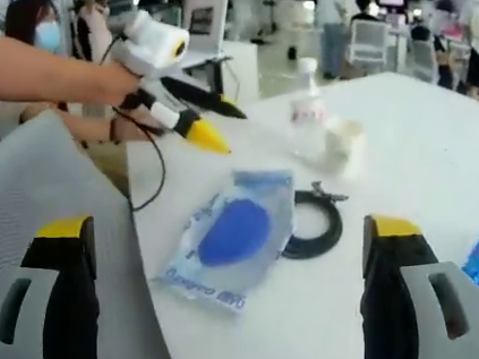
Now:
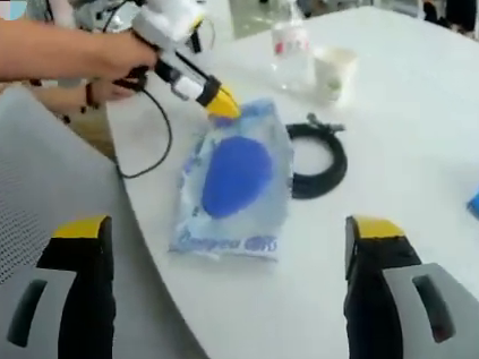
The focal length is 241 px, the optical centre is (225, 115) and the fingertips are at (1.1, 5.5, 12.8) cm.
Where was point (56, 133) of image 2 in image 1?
[75, 157]
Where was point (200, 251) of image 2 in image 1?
[179, 288]
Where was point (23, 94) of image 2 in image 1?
[52, 118]
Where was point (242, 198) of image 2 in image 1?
[236, 254]
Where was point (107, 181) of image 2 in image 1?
[118, 214]
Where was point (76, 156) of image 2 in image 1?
[91, 183]
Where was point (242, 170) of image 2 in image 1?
[244, 229]
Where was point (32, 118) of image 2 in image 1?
[56, 140]
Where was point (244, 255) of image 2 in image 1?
[215, 304]
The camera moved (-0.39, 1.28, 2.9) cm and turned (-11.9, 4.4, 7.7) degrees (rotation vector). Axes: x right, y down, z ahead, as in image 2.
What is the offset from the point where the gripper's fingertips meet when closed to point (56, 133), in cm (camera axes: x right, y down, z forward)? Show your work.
In image 1: (75, 157)
Lens distortion: too large to triangulate
Depth ≈ 23.5 cm
Right of the camera ≈ -20.3 cm
Down from the camera ≈ 2.1 cm
From the fingertips = (right, down, depth) - fingertips = (-20.3, 2.1, 23.5) - (1.1, 5.5, 12.8) = (-21.4, -3.4, 10.7) cm
Would closing now pinch that exact spot? no
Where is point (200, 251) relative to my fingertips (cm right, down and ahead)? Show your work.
In image 1: (179, 288)
Lens distortion: too large to triangulate
Depth ≈ 18.8 cm
Right of the camera ≈ -2.2 cm
Down from the camera ≈ 12.1 cm
From the fingertips = (right, down, depth) - fingertips = (-2.2, 12.1, 18.8) - (1.1, 5.5, 12.8) = (-3.3, 6.6, 6.0) cm
Would closing now pinch that exact spot? no
